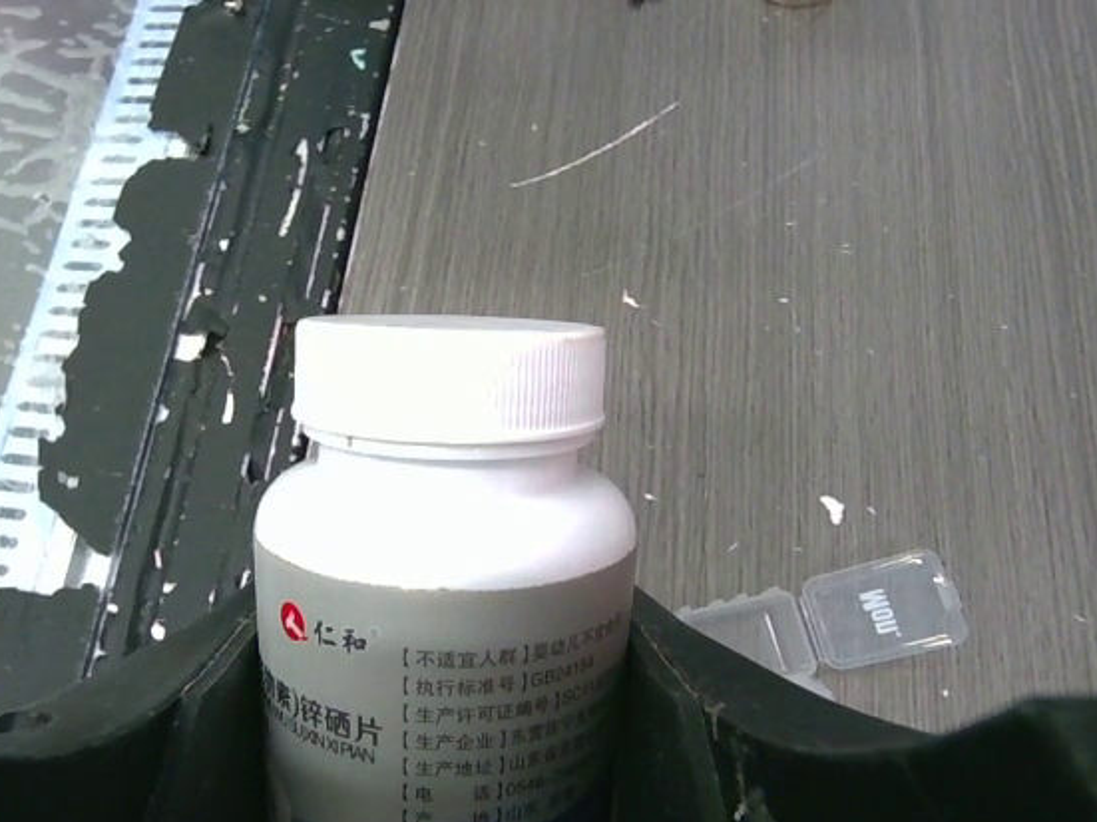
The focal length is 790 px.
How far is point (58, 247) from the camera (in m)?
0.334
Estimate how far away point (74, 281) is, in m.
0.328
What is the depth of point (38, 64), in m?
0.367
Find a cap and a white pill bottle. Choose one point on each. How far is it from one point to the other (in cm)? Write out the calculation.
Cap: at (407, 379), depth ≈ 8.2 cm
White pill bottle: at (446, 558), depth ≈ 8.1 cm
Difference across the image ≈ 1.9 cm
Depth difference = 8.2 - 8.1 = 0.1 cm
Straight-line distance = sqrt(difference across the image^2 + depth difference^2) = sqrt(1.9^2 + 0.1^2) = 1.9 cm
